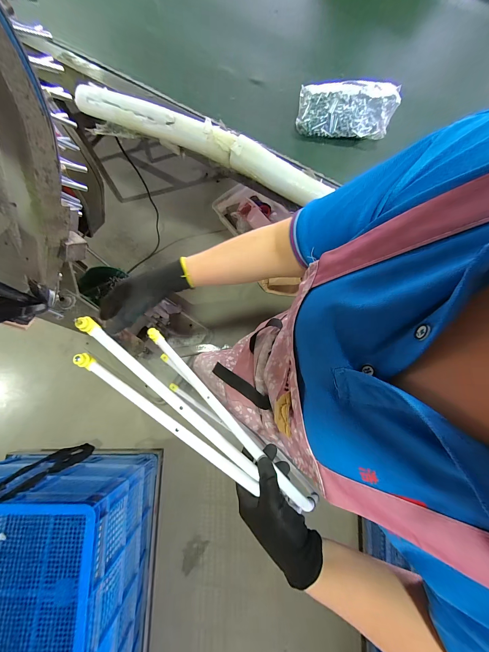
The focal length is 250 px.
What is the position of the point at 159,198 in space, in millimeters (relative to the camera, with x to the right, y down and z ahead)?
(-599, -899, 1777)

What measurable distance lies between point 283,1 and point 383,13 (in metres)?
0.36

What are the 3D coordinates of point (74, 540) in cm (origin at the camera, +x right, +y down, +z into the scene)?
(-80.4, 101.4, 119.2)

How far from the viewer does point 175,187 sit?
1824mm

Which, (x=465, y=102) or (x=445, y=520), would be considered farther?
(x=465, y=102)

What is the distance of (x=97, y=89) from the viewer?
27.93 inches

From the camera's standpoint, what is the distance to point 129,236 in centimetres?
161.9

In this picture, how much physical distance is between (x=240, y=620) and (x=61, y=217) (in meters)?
1.74

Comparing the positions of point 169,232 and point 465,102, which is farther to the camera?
point 169,232

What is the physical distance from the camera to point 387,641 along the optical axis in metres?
0.27

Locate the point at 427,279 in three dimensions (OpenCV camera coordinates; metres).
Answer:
(0.124, -0.031, 0.171)

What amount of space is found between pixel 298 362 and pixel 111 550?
968 millimetres

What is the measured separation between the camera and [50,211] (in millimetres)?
202

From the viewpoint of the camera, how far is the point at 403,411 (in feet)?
0.58

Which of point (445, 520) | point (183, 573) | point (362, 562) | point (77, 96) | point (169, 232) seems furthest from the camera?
point (169, 232)

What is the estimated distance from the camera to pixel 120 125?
76.1cm

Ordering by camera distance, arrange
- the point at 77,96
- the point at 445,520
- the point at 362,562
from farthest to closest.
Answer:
1. the point at 77,96
2. the point at 362,562
3. the point at 445,520

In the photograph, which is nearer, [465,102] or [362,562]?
[362,562]

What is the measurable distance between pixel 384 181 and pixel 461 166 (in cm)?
6.7

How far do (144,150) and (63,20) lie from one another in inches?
29.31

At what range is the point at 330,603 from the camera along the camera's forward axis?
28.2 centimetres

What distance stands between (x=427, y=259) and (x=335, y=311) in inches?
2.87

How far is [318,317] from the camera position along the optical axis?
0.749ft
